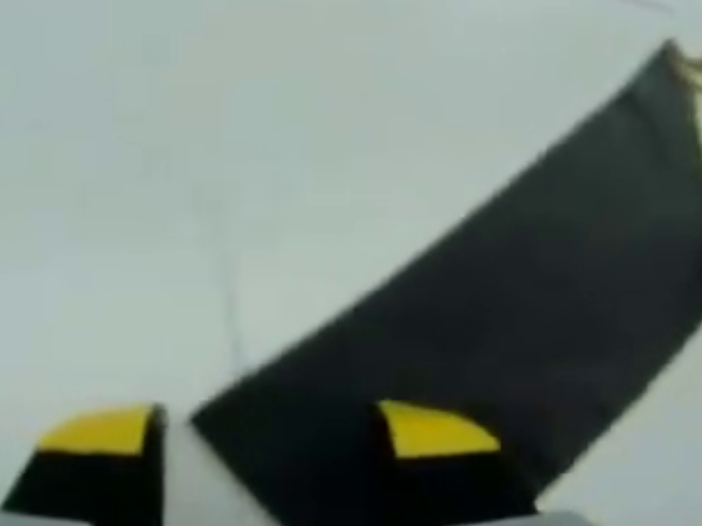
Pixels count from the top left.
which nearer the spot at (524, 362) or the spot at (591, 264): The spot at (524, 362).
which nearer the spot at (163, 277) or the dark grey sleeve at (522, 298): The spot at (163, 277).
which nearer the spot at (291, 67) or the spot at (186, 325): The spot at (186, 325).
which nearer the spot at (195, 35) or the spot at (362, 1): The spot at (195, 35).
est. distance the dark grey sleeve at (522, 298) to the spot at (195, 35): 17.1 centimeters.
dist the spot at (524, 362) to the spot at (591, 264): 6.2 centimeters.
